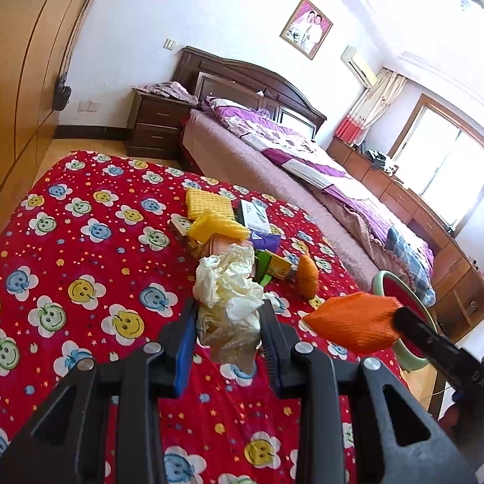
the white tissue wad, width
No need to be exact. 3 centimetres
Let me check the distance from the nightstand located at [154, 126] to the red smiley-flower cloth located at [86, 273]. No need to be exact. 165 centimetres
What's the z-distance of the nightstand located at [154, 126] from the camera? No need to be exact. 149 centimetres
